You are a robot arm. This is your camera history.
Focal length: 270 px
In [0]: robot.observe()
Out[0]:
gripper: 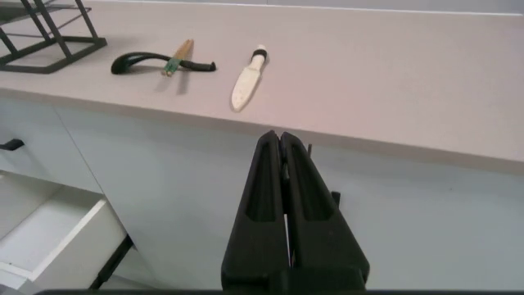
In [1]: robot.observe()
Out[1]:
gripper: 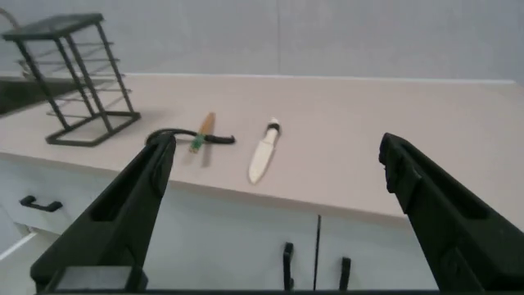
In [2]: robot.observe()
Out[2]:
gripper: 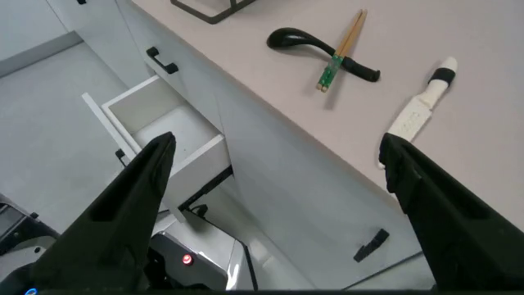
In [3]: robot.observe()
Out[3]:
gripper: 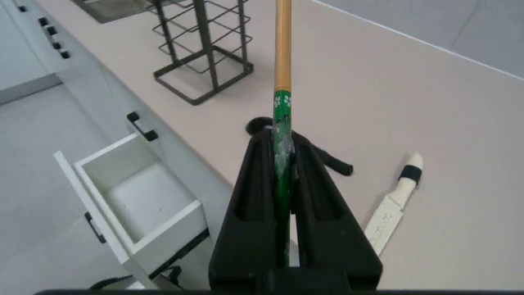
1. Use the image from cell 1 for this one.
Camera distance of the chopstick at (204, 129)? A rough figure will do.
19 in
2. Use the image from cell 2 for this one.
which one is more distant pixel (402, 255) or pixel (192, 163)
pixel (192, 163)
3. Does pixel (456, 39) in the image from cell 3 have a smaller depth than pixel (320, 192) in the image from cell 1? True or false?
false
